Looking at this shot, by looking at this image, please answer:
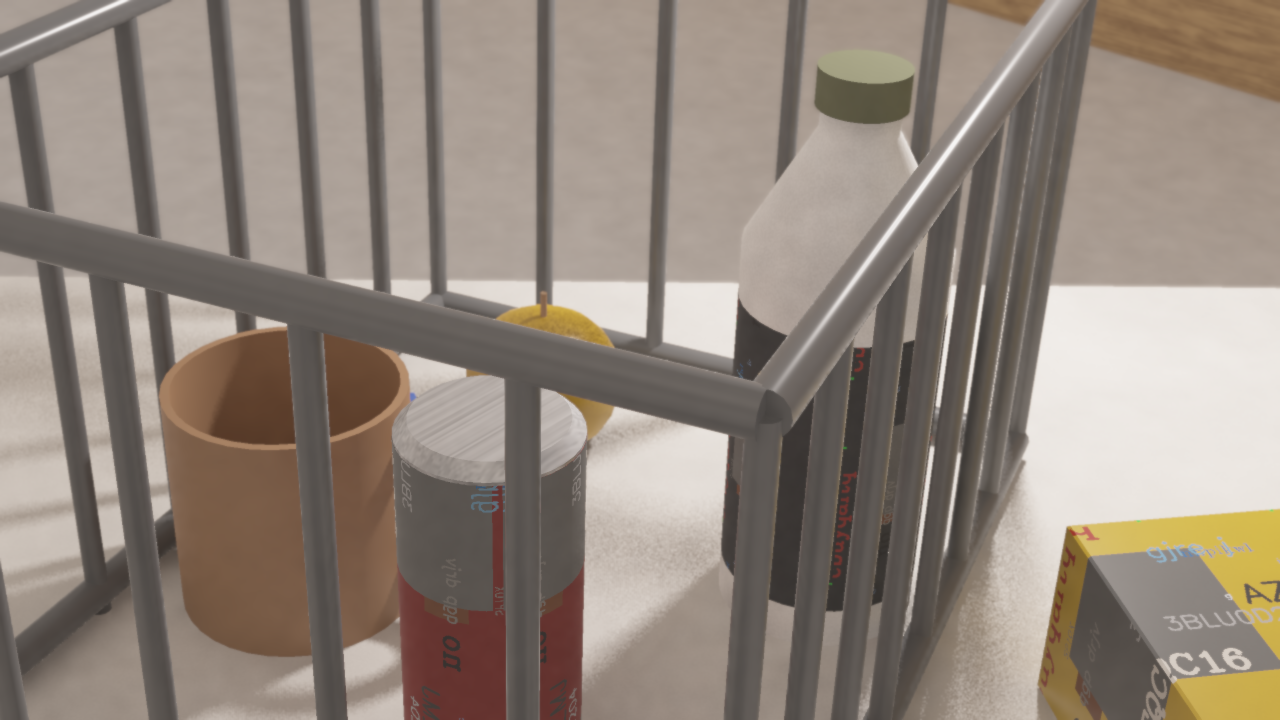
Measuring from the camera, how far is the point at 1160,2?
117.94 inches

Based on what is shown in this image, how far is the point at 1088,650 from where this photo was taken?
21.65 inches

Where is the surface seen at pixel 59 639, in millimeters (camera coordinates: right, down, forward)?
(-193, 93, 586)

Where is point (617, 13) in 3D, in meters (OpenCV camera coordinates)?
(-0.041, -0.629, 3.194)

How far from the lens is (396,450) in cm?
47.0

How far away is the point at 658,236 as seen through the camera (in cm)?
73.8

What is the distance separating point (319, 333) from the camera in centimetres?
38.5

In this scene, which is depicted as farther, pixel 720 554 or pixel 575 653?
pixel 720 554

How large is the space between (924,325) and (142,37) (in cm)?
273.4

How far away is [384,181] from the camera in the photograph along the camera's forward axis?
28.56 inches

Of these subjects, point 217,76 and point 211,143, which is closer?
point 217,76

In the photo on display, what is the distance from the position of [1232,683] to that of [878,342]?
0.154m

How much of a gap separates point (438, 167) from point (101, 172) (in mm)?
1872

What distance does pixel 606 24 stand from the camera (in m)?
3.138

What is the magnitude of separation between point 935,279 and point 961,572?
18.3 centimetres

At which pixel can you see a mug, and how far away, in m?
[260,494], 0.562 m

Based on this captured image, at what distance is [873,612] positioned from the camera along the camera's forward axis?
607mm

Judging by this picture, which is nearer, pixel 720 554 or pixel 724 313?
pixel 720 554
